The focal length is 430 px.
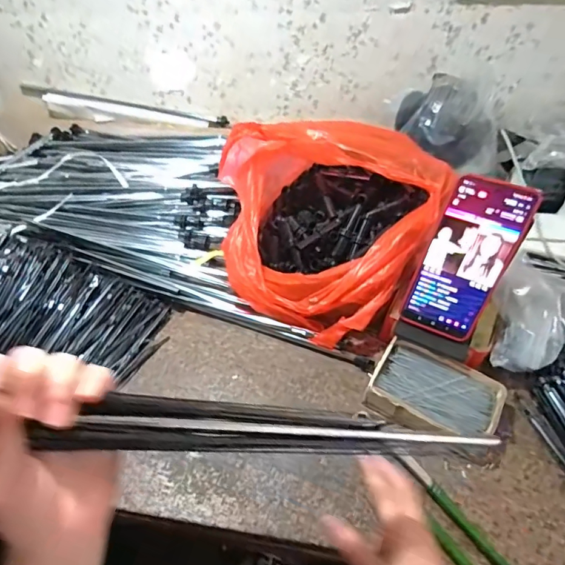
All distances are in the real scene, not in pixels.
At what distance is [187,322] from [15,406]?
0.379 meters

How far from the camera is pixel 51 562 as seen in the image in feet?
0.693

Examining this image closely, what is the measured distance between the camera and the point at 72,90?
2.598 ft

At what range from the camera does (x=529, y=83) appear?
73.4 cm

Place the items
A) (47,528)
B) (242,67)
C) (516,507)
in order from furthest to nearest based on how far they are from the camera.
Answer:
(242,67)
(516,507)
(47,528)

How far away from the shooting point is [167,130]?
2.702 ft

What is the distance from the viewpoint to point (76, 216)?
2.133 feet

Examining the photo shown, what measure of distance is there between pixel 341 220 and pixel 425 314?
170 mm

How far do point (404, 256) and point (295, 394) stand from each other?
20.6cm

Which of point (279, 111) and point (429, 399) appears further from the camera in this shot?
point (279, 111)

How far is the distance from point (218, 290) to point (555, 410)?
42.9 cm

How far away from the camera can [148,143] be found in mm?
795

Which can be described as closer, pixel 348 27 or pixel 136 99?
pixel 348 27

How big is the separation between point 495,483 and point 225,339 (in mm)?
342

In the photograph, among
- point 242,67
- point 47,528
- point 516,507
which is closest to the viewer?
point 47,528

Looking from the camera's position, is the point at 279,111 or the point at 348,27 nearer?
the point at 348,27

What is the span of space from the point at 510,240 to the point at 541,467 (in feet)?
0.796

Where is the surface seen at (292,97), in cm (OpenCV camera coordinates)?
(1.2, -30.8, 76.7)

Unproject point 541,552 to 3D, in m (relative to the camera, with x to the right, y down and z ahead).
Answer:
(0.243, 0.257, 0.407)

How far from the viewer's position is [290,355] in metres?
0.543

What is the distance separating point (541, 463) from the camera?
0.467m

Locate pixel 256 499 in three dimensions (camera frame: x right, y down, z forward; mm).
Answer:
(-27, 226, 422)

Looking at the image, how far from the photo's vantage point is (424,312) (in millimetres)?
500
